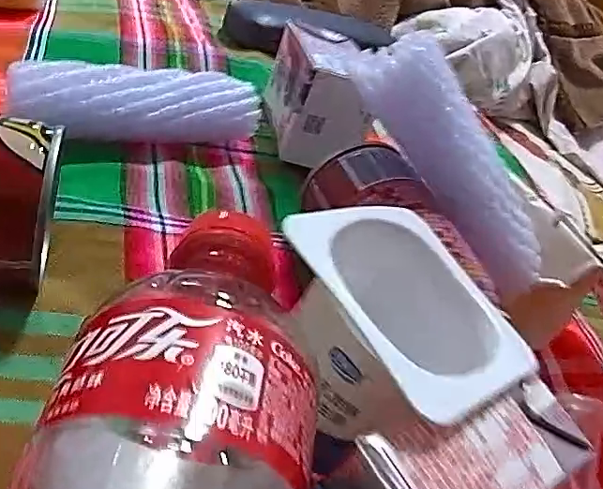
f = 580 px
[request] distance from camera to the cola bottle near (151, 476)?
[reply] 8.0 cm
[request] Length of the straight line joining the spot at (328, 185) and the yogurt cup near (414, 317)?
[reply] 7.4 cm
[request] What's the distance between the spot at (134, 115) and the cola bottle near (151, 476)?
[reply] 17.6 cm
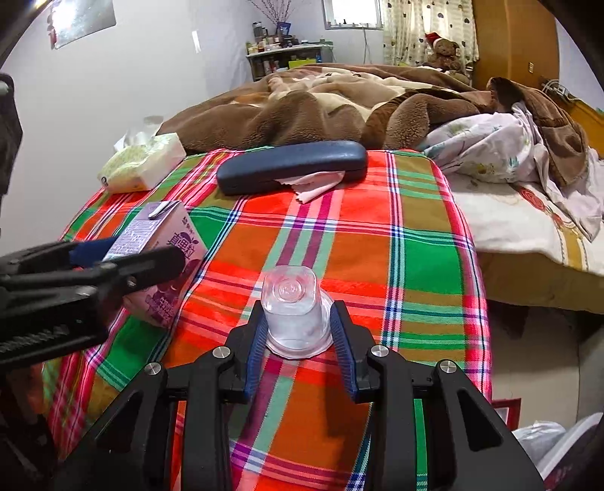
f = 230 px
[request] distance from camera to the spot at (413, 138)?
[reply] 31.3 cm
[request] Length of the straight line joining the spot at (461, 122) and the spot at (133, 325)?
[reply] 55.6 cm
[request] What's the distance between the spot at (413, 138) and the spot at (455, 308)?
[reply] 31.0 cm
